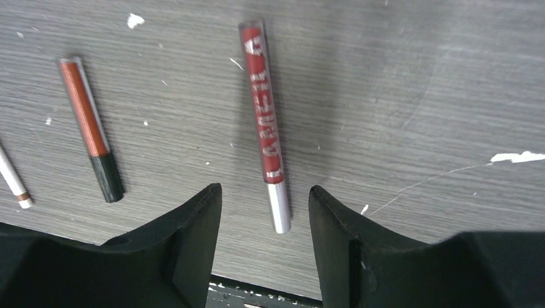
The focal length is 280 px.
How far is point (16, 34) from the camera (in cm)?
17.7
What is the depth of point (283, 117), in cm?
16.9
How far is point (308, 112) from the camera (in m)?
0.165
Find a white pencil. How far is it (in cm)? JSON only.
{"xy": [23, 205], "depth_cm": 23.3}
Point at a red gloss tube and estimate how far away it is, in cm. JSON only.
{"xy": [250, 28], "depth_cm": 14.4}
